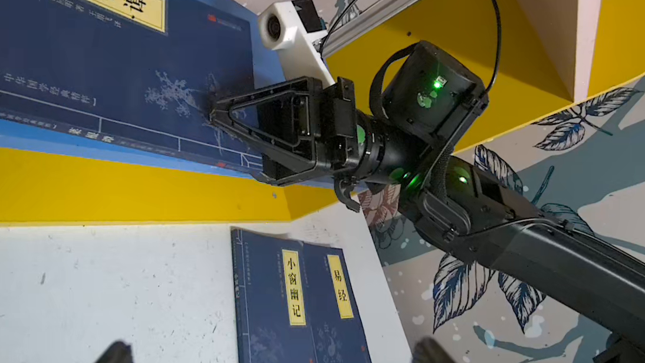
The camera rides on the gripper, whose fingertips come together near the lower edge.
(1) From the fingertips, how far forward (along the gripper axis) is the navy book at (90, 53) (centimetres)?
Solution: 18.2 centimetres more.
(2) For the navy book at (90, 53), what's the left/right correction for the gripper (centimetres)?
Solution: 11.0 centimetres to the left.
